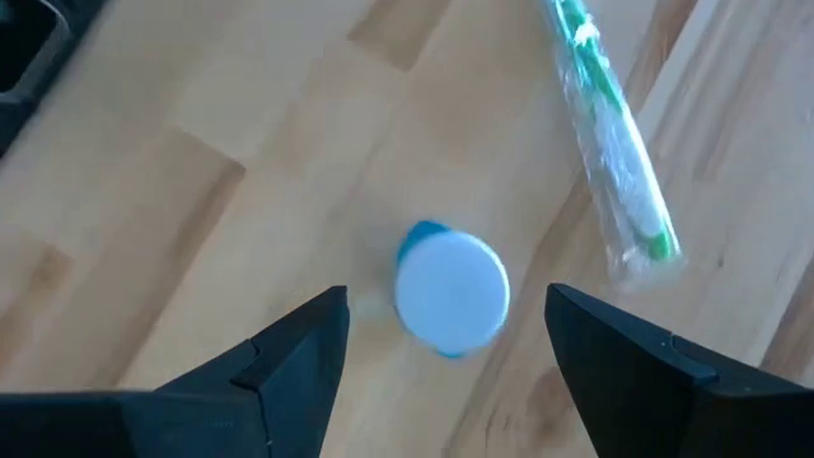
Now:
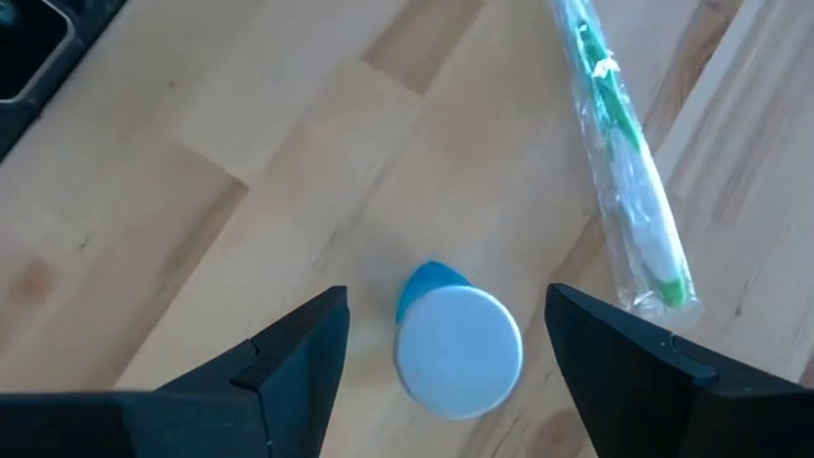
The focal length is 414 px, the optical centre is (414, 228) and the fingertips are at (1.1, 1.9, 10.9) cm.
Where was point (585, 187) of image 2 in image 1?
[571, 148]
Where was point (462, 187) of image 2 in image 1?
[453, 153]
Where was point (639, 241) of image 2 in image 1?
[623, 199]
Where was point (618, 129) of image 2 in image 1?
[600, 93]
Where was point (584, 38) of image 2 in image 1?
[564, 7]
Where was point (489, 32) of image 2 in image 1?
[471, 5]
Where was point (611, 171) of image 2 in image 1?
[594, 133]
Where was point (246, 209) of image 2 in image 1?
[244, 190]
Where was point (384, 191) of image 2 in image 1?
[378, 161]
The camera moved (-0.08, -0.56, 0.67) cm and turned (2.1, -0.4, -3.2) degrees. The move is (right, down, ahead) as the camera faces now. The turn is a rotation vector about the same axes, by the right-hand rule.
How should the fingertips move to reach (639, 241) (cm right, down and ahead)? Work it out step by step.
In image 1: (623, 199)
Lens distortion: small
Corrected for the turn = (623, 199) rotated by (-2.1, 0.4, 3.2) degrees = (627, 226)
Disparity in y = 226 - 241 = -15 px
Pixels from centre = 226 - 228 = -2 px
Depth = (focal length * move down - pixels from centre * move ahead) / disparity = (414 * (-0.56) - (-2) * 0.67) / (-15) = (-231.84 - (-1.34)) / (-15) = -230.5 / (-15) = 15.4 cm
Right of the camera = (x - centre x) * depth / focal length = (639 - 414) * 15.4 / 414 = 8.4 cm
Down from the camera = (y - centre y) * depth / focal length = (241 - 228) * 15.4 / 414 = 0.5 cm
From the fingertips = (right, down, depth) - fingertips = (8.4, 0.5, 15.4) - (1.1, 1.9, 10.9) = (7.3, -1.4, 4.5) cm
Between the fingers? no
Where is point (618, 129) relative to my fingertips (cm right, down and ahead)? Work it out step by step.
In image 1: (600, 93)
Lens distortion: small
Corrected for the turn = (600, 93) rotated by (-2.1, 0.4, 3.2) degrees = (608, 120)
Disparity in x = 608 - 618 = -10 px
Pixels from centre = 608 - 414 = 194 px
Depth = (focal length * move right - pixels from centre * move ahead) / disparity = (414 * (-0.08) - 194 * 0.67) / (-10) = (-33.12 - 129.98) / (-10) = -163.1 / (-10) = 16.3 cm
Right of the camera = (x - centre x) * depth / focal length = (618 - 414) * 16.3 / 414 = 8.0 cm
Down from the camera = (y - centre y) * depth / focal length = (129 - 228) * 16.3 / 414 = -3.9 cm
From the fingertips = (right, down, depth) - fingertips = (8.0, -3.9, 16.3) - (1.1, 1.9, 10.9) = (6.9, -5.8, 5.4) cm
Between the fingers? no
